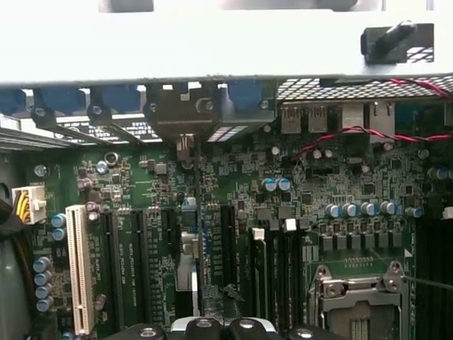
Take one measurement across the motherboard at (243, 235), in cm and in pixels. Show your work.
Real span ≈ 27.4 cm
Edges: (32, 242), (415, 231)
Span in pixels = √((415 - 32)² + (242 - 231)²) = 383 px
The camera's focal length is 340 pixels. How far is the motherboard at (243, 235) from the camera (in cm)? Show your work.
Depth = focal length · real span / span in pixels = 340 · 27.4 / 383 = 24.3 cm
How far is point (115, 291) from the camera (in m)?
0.235
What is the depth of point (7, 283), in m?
0.212
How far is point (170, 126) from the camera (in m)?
0.129
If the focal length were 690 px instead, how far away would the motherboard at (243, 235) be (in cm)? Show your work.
Depth = focal length · real span / span in pixels = 690 · 27.4 / 383 = 49.4 cm
